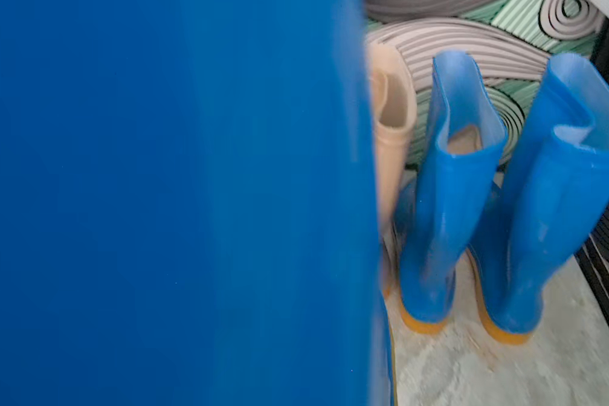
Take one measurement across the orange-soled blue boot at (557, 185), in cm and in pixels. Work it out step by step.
True size ≈ 28.6 cm
Opposite edges: (493, 335), (603, 79)
Apparent size = √((603 − 493)² + (335 − 79)²) = 279 px
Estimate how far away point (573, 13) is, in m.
0.578
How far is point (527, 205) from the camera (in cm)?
37.9
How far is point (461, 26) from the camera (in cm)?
60.9
